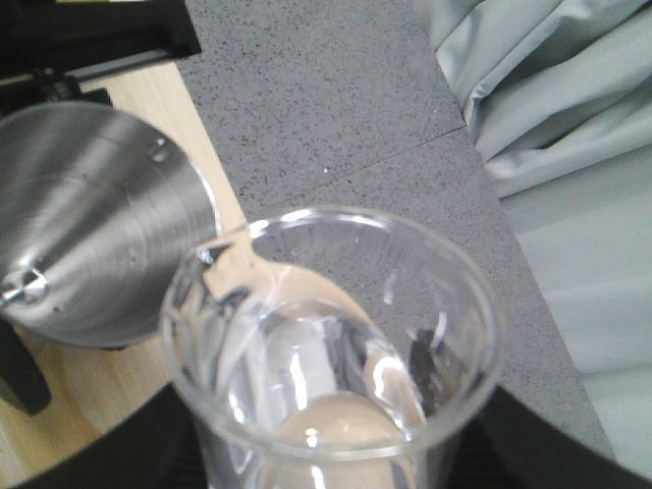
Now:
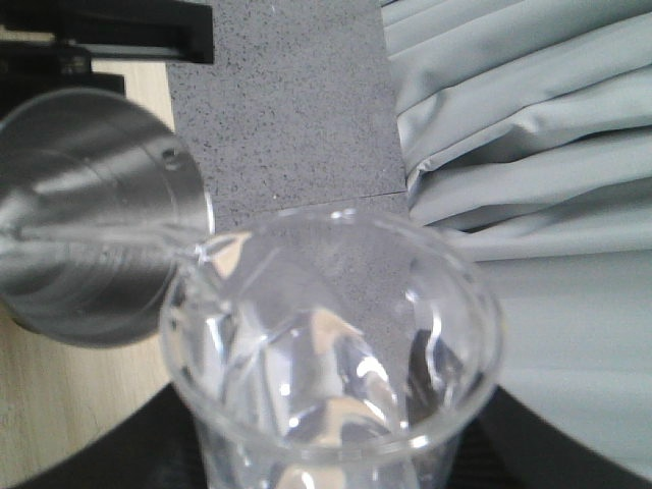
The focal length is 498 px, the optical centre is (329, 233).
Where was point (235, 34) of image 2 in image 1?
[242, 23]
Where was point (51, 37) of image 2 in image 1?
[32, 73]
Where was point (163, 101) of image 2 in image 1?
[188, 109]
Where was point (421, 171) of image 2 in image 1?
[475, 100]
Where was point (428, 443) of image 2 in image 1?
moved
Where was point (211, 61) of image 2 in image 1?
[198, 50]
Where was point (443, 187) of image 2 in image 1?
[504, 109]
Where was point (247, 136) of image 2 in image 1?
[281, 119]
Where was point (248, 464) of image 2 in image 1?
moved
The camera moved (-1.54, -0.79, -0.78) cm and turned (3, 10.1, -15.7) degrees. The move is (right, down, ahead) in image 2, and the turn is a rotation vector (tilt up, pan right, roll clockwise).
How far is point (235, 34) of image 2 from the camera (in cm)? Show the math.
Same point in image 1: (242, 23)
Lens distortion: small
With the camera's turn undone = (242, 23) rotated by (-3, -10.1, 15.7) degrees = (211, 18)
Parallax in x = 211 - 235 = -24 px
Pixels from centre = 211 - 329 = -118 px
Depth = (focal length · move right - pixels from centre · move ahead) / parallax = (498 · (-1.54) - (-118) · (-0.78)) / (-24) = (-766.92 - 92.04) / (-24) = -858.96 / (-24) = 35.8 cm
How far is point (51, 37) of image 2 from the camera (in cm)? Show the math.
Same point in image 1: (32, 73)
Lens distortion: small
With the camera's turn undone = (32, 73) rotated by (-3, -10.1, 15.7) degrees = (-33, -11)
Parallax in x = -33 - 51 = -84 px
Pixels from centre = -33 - 329 = -362 px
Depth = (focal length · move right - pixels from centre · move ahead) / parallax = (498 · (-1.54) - (-362) · (-0.78)) / (-84) = (-766.92 - 282.36) / (-84) = -1049.28 / (-84) = 12.5 cm
